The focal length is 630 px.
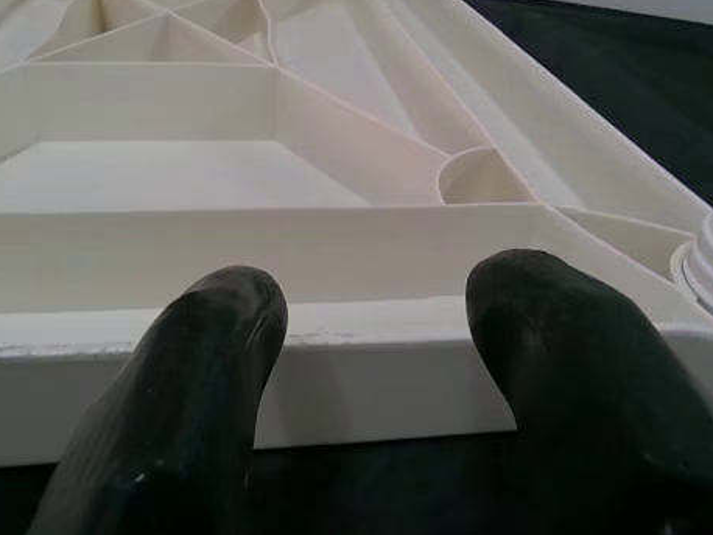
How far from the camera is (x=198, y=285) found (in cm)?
8.5

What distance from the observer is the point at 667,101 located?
0.36 metres

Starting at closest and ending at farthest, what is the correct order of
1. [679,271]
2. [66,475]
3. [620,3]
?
[66,475] → [679,271] → [620,3]

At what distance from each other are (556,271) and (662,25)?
1.641 feet

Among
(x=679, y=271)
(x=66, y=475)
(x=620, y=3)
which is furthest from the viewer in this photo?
(x=620, y=3)

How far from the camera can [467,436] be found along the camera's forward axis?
5.48 inches

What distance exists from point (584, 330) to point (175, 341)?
0.05m

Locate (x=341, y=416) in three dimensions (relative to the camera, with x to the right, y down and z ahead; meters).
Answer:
(-0.003, 0.029, 0.127)

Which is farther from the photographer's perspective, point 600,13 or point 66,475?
point 600,13

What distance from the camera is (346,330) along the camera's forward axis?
0.386ft

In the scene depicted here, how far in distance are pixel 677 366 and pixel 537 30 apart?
1.479 feet

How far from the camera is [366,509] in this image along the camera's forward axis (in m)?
0.13

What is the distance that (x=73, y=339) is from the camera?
10.7 cm

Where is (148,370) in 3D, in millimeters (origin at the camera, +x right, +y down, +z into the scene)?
(-21, 11, 65)

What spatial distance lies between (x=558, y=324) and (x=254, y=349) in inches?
1.44

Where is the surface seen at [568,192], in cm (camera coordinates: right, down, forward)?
(6.4, -2.3, 19.1)

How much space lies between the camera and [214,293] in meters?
0.08

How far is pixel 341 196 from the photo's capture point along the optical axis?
192mm

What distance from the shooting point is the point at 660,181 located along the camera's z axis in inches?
6.28

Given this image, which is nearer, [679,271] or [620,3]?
[679,271]

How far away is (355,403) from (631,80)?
1.151 ft

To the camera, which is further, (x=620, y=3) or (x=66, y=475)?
(x=620, y=3)

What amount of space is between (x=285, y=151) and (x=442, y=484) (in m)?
0.12
